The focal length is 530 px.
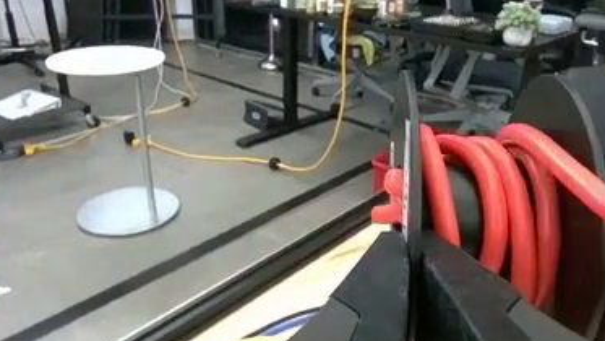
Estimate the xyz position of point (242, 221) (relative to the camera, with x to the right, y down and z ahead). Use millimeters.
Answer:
(-252, 220, 2303)

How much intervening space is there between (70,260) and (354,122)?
6.650ft

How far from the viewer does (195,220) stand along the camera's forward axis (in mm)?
2316

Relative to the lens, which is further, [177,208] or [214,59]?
[214,59]

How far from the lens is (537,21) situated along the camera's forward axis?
1810 millimetres

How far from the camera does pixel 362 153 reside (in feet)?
9.968

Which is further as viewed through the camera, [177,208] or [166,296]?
[177,208]

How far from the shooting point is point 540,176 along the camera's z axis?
0.381 ft

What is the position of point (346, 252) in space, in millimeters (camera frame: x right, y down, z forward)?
(49, 89, 573)

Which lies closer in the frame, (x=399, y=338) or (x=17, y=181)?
(x=399, y=338)

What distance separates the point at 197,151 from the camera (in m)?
3.042

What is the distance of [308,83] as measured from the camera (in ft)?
13.004

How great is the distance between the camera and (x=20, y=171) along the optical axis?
2.737 metres

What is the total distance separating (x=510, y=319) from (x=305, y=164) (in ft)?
9.239

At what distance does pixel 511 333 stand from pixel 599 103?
0.102 m

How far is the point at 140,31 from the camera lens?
4998 mm

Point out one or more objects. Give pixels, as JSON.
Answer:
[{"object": "red cord", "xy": [493, 203]}]

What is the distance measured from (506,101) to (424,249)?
314.6 centimetres
